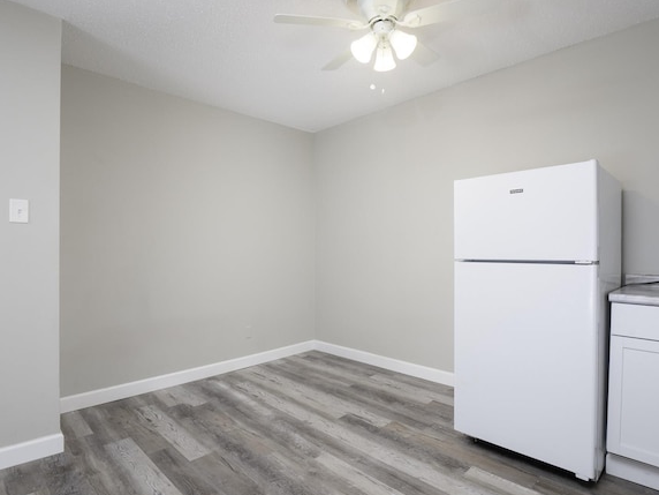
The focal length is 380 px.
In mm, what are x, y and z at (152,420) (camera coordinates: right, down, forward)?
(-1150, 1127, 2453)

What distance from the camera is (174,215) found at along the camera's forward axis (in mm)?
3163

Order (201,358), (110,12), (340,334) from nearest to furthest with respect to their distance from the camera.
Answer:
(110,12)
(201,358)
(340,334)

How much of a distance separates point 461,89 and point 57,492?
3.52 metres

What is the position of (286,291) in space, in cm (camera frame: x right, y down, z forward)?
(-45, 46, 398)

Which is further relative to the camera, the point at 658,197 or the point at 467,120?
the point at 467,120

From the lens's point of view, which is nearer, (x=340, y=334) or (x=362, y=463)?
(x=362, y=463)

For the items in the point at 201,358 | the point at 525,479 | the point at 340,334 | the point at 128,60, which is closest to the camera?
the point at 525,479

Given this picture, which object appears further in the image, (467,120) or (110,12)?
(467,120)

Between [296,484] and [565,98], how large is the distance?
278 cm

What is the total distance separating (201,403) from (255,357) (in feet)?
3.09

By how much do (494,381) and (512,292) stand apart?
1.59 feet

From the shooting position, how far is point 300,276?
13.5 ft

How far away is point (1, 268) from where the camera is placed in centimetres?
194

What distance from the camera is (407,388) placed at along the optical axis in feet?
9.77

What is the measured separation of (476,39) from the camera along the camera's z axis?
7.75 feet

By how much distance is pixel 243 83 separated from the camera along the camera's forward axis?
2.96 m

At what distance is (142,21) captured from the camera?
7.13 feet

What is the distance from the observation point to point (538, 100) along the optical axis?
2.60 meters

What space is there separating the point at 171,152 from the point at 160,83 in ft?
1.71

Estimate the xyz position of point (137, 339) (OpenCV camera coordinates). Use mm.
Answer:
(-1488, 718, 2936)

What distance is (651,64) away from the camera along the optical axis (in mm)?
2171

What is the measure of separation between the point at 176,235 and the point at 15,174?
4.18ft
